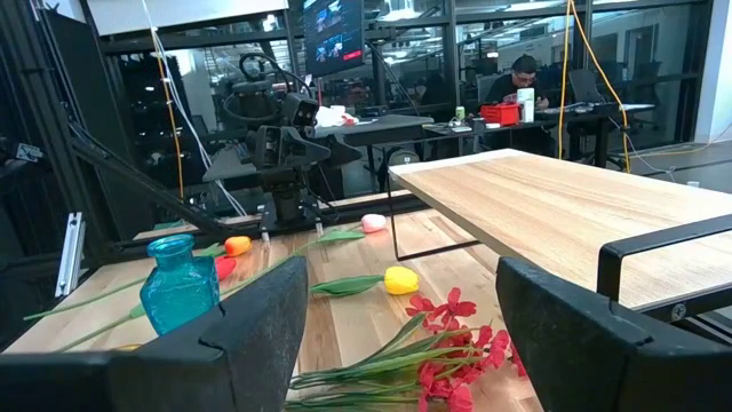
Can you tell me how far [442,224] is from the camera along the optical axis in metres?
0.709

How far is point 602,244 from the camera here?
23.2cm

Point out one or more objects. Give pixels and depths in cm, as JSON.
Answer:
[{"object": "table", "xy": [595, 206], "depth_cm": 29.5}]

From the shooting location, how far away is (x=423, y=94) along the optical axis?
12.129 feet

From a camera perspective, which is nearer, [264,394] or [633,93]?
[264,394]

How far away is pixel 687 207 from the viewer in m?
0.272

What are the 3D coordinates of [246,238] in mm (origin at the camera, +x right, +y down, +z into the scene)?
(-235, 59, 685)

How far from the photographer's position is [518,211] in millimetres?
307

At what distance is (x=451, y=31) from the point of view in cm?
341.7

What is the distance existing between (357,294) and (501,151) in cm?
30.2

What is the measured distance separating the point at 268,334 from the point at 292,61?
4.170 meters

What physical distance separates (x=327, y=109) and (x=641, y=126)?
12.534 ft

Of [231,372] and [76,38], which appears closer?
[231,372]

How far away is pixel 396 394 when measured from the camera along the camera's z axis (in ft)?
1.027

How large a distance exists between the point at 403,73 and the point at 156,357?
151.82 inches

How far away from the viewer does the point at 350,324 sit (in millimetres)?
433

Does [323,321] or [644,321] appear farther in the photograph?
[323,321]

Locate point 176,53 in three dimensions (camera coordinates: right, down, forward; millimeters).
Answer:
(-1952, -1521, 3647)
